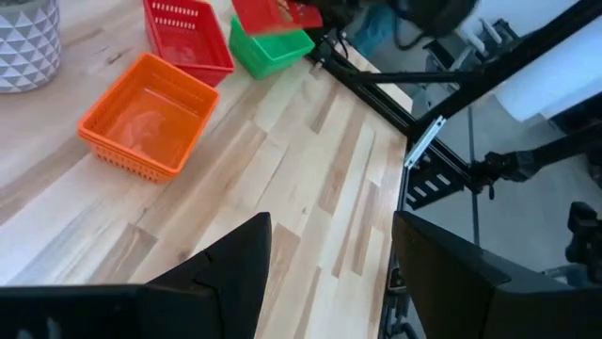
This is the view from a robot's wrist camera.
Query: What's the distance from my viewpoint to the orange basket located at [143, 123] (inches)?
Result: 17.2 inches.
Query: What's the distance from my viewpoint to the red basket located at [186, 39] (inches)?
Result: 22.0 inches.
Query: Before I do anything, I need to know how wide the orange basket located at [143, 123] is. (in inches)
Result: 5.2 inches.
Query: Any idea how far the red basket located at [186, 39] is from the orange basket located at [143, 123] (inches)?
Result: 8.5 inches.
